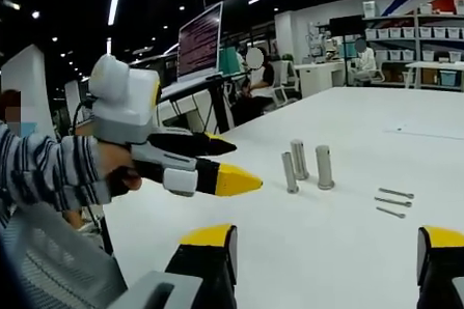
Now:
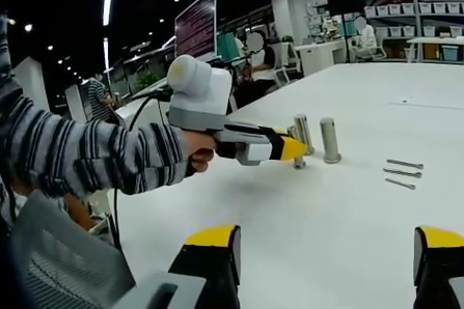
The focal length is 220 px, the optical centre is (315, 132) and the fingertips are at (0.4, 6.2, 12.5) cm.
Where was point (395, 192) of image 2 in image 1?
[386, 220]
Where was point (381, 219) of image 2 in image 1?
[371, 245]
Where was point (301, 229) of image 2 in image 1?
[294, 252]
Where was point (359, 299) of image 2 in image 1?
out of view
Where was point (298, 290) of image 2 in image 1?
[291, 307]
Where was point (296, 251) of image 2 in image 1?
[289, 271]
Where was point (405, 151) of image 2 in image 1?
[397, 180]
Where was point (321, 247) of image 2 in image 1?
[313, 269]
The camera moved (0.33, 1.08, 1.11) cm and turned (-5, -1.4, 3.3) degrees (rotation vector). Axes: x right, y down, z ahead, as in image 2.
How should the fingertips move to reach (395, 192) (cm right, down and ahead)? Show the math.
In image 1: (386, 220)
Lens distortion: too large to triangulate
Estimated depth ≈ 23.8 cm
Right of the camera ≈ 9.3 cm
Down from the camera ≈ 7.0 cm
From the fingertips = (right, down, depth) − fingertips = (9.3, 7.0, 23.8) − (0.4, 6.2, 12.5) = (8.9, 0.8, 11.3) cm
Would the fingertips close on that exact spot? no
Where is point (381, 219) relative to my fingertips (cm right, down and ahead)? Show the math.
In image 1: (371, 245)
Lens distortion: too large to triangulate
Estimated depth ≈ 20.6 cm
Right of the camera ≈ 6.7 cm
Down from the camera ≈ 8.9 cm
From the fingertips = (right, down, depth) − fingertips = (6.7, 8.9, 20.6) − (0.4, 6.2, 12.5) = (6.3, 2.7, 8.1) cm
Would the fingertips close on that exact spot? no
